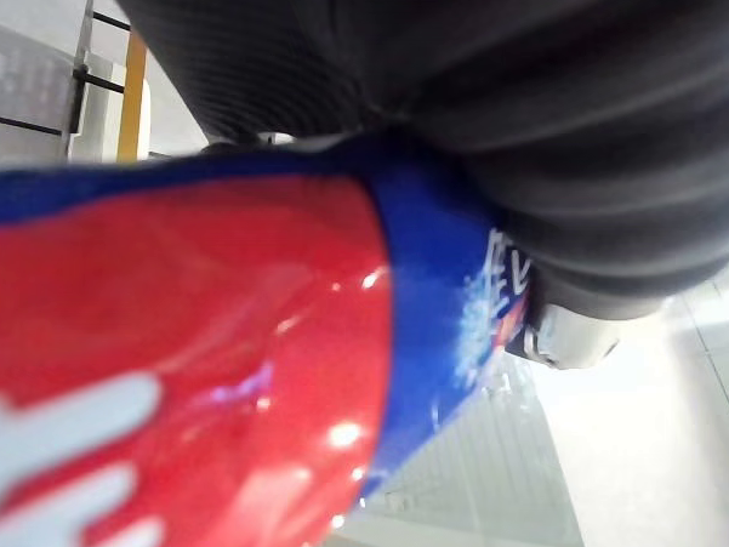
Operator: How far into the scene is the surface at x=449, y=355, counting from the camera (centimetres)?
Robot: 6.2 cm
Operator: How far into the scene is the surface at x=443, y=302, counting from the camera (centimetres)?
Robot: 6.1 cm
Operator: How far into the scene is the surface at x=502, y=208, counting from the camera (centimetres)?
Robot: 6.6 cm
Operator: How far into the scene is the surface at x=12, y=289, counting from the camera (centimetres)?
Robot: 3.8 cm
